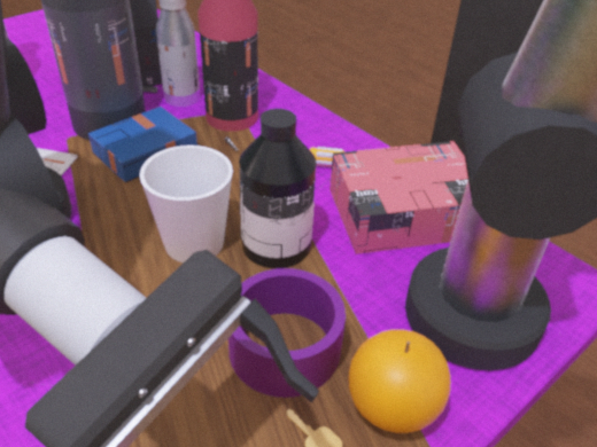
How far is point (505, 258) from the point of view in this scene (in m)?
0.444

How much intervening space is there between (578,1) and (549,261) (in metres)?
0.320

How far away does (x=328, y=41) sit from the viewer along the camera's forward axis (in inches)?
107.98

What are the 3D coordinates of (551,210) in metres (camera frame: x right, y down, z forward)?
(0.162, -0.009, 0.393)

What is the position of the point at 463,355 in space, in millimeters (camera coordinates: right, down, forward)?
(131, 105, 487)

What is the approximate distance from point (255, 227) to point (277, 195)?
46mm

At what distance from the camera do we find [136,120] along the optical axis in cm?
70.6

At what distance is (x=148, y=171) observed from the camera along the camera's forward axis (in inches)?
21.58

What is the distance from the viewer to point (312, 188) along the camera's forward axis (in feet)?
1.764

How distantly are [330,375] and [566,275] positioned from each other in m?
0.261

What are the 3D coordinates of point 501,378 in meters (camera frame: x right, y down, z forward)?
(0.163, 0.125, 0.492)

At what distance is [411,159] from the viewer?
0.629 metres

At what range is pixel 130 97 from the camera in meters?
0.702

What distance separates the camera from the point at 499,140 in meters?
0.369

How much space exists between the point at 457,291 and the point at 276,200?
166 mm

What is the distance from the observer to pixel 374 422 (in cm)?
43.0
